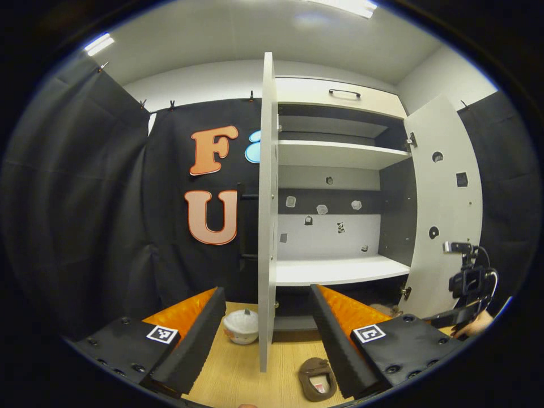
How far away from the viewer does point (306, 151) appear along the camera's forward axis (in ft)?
1.93

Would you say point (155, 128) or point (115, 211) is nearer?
point (115, 211)

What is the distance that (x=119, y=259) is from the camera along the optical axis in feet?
2.08

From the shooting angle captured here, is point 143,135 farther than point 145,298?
Yes

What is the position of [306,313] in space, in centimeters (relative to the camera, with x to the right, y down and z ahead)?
(13.0, 44.8, 53.5)

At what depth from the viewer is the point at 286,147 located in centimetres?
55.4

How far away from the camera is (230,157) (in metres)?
0.94

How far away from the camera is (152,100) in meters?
1.12

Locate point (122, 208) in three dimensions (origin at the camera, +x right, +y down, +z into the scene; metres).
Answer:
(-0.810, 0.024, 0.739)

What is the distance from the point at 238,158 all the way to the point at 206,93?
0.81 metres

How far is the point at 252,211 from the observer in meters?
0.90

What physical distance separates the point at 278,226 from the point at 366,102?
0.69 metres

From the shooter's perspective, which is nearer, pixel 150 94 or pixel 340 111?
pixel 340 111

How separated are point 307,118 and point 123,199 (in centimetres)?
103.9

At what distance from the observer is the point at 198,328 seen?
0.08m

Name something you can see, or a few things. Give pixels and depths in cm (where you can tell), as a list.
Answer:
- brown slipper (317,378)
- shoe cabinet (335,186): 77.7 cm
- black cloth wall (86,215)
- pale ceiling (245,34)
- light wooden floor (245,374)

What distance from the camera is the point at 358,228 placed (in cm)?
76.1

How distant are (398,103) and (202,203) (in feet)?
3.58
